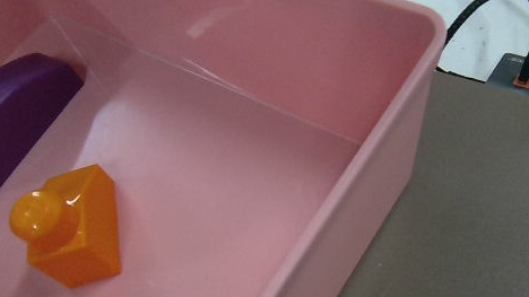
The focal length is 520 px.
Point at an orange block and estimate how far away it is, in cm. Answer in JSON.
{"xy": [67, 223], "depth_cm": 24.9}
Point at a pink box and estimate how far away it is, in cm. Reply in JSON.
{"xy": [252, 98], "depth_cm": 32.4}
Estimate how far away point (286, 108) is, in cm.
31.3
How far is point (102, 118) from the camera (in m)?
0.340
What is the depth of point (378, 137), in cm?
18.0
